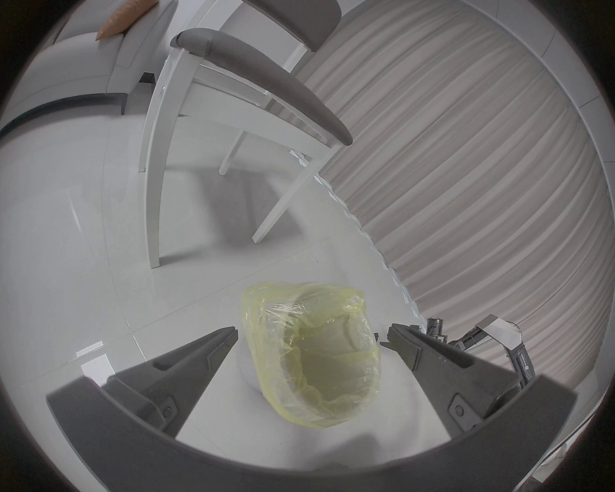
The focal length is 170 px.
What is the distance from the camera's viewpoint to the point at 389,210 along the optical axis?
126.7 cm

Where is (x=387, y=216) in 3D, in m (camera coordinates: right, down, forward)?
(0.661, -0.259, 1.293)

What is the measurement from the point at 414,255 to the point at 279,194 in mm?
1173

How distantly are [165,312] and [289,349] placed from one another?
1.020 ft

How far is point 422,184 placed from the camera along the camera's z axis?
1086 millimetres

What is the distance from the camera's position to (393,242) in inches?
51.98

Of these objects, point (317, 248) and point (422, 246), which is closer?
point (317, 248)

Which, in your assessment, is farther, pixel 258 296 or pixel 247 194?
pixel 247 194

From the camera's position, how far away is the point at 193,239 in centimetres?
42.4

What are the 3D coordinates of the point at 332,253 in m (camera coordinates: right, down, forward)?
(0.127, 0.031, 0.884)

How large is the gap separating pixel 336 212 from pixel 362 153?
0.585 meters

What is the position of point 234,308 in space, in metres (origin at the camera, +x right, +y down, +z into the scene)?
(-0.194, 0.162, 0.402)

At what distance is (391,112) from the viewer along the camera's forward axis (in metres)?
1.040

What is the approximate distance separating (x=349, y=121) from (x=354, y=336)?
1.618 metres

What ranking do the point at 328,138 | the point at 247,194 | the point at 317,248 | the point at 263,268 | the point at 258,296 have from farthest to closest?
1. the point at 317,248
2. the point at 247,194
3. the point at 263,268
4. the point at 328,138
5. the point at 258,296

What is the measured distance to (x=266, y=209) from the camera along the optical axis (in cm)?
72.9

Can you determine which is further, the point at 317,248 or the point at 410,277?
the point at 410,277

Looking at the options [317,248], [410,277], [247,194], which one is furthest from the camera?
[410,277]

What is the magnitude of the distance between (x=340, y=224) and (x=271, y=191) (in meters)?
0.581

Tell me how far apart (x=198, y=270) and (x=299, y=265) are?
37.6cm

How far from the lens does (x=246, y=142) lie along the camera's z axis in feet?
3.292

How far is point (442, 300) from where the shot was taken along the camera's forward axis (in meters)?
1.178

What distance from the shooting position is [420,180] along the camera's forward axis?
3.589ft
